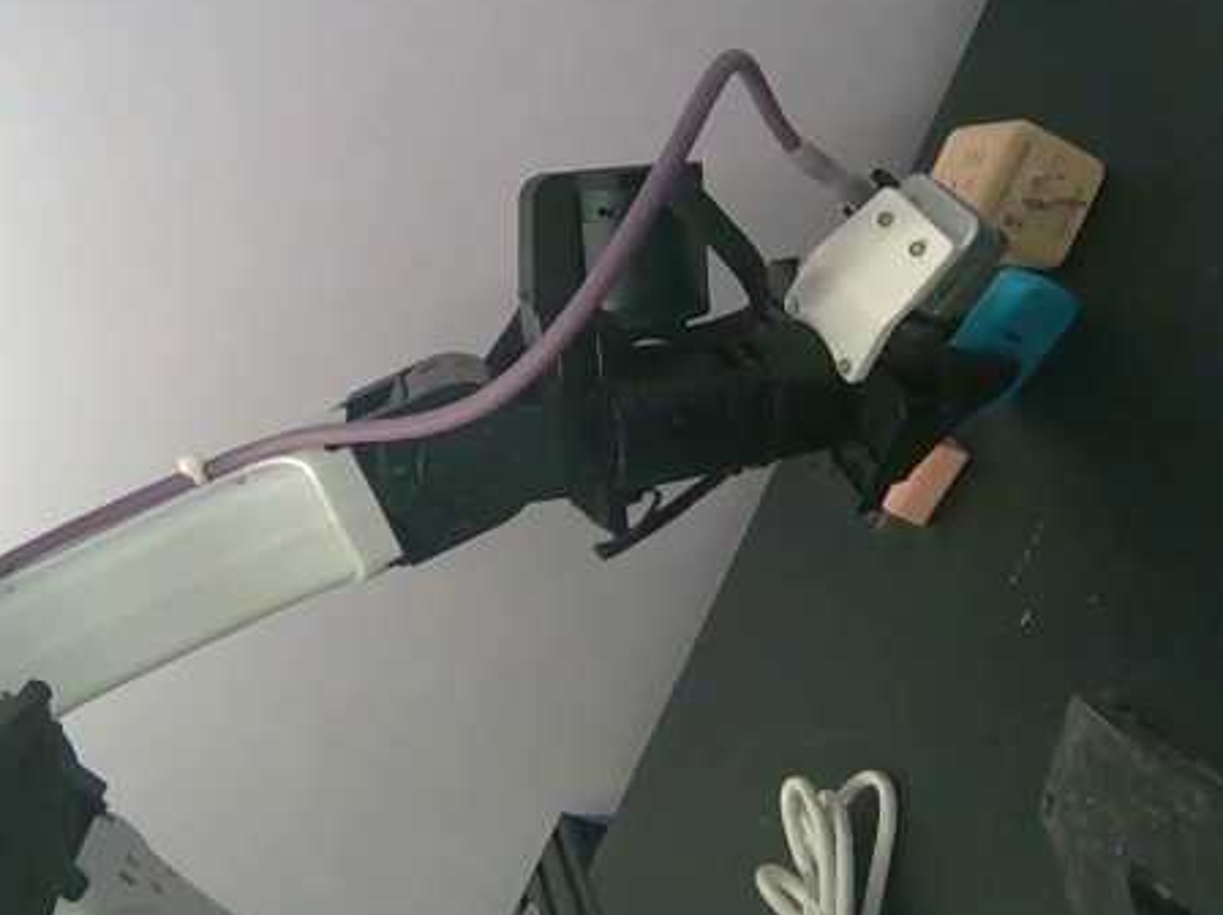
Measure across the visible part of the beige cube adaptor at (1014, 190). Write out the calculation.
True span ≈ 7.3 cm
Endpoints: (944, 152), (1080, 226)
Span in pixels = √((1080 − 944)² + (226 − 152)²) = 155 px
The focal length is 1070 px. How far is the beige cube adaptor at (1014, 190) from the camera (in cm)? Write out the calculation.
Depth = focal length × true span ÷ span in pixels = 1070 × 7.3 ÷ 155 = 50.4 cm
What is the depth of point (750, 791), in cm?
58.7
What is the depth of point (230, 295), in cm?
70.9
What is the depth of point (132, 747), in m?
0.748
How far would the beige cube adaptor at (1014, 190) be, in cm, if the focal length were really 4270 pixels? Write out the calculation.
Depth = focal length × true span ÷ span in pixels = 4270 × 7.3 ÷ 155 = 201.1 cm
